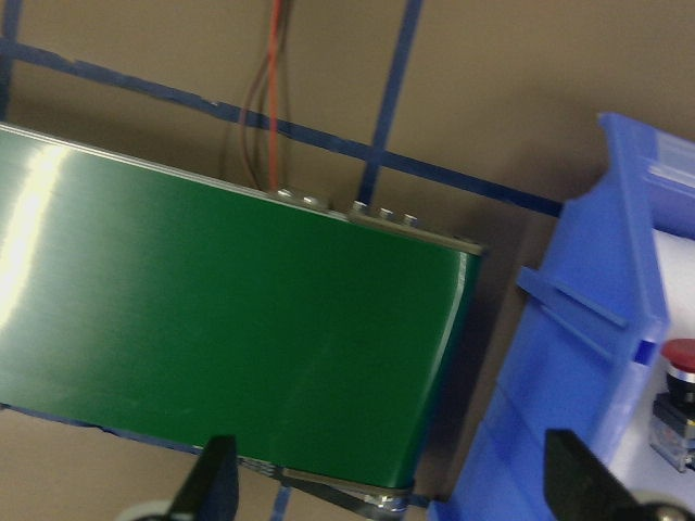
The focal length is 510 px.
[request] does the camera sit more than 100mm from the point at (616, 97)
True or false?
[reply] True
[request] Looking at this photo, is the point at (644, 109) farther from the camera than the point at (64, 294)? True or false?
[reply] True
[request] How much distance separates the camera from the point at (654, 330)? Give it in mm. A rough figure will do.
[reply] 215mm
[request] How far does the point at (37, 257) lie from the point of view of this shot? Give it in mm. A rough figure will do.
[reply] 268mm
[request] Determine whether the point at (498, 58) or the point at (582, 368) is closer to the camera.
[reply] The point at (582, 368)
